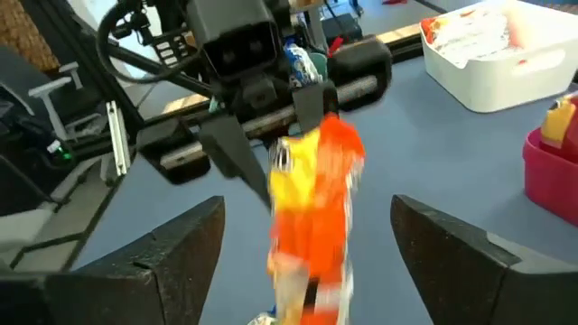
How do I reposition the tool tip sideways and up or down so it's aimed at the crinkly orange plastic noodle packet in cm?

right 0.2 cm; up 1.4 cm

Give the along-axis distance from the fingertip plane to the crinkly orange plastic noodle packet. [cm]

roughly 1.6 cm

